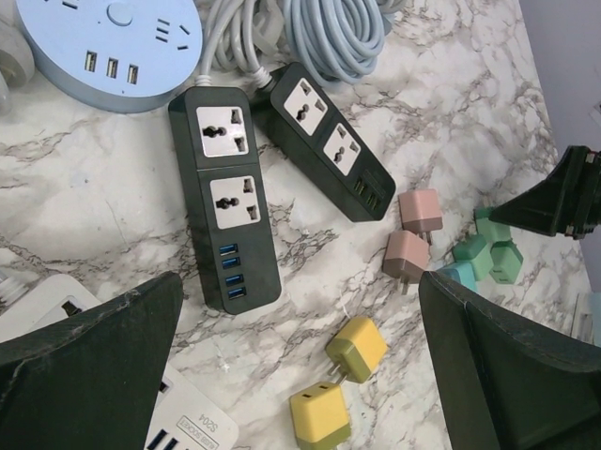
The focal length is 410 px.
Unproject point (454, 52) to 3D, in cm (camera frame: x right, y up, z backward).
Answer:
(21.3, 23.9, -54.9)

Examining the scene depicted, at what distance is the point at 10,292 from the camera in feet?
0.742

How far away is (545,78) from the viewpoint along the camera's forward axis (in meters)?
0.718

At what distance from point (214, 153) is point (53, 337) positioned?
0.678ft

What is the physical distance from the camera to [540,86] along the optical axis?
0.703 m

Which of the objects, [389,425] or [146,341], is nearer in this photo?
[146,341]

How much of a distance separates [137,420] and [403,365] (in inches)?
13.88

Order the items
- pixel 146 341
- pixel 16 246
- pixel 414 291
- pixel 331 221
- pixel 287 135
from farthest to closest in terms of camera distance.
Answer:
pixel 414 291 → pixel 331 221 → pixel 287 135 → pixel 16 246 → pixel 146 341

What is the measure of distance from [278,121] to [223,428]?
224mm

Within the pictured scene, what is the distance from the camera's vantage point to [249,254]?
11.59 inches

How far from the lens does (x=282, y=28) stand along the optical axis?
0.341 metres

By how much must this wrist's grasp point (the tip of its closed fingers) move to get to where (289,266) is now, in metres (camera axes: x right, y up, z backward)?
(-0.010, -0.016, -0.204)

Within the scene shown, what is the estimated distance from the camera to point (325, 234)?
37.9cm

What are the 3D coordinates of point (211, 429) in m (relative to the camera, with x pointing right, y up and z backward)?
(-0.058, -0.134, -0.266)

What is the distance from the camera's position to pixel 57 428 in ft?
0.260

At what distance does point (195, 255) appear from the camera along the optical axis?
0.303 meters

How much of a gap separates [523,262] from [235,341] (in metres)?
0.475

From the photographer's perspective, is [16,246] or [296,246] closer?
[16,246]

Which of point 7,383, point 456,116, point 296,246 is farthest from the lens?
point 456,116

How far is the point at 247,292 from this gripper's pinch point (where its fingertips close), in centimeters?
15.1

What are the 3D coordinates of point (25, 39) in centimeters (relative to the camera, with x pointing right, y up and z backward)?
(-16.1, 10.9, -24.7)

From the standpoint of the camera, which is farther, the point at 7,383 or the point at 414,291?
the point at 414,291

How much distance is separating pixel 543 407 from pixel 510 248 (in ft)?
1.669

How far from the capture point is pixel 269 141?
355mm

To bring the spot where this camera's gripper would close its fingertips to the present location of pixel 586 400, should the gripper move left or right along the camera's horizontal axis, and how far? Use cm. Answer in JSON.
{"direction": "right", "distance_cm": 4.1}

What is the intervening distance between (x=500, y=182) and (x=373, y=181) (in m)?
0.302

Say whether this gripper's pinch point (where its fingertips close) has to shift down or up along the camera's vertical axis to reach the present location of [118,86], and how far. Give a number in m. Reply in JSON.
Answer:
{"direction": "up", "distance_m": 0.108}
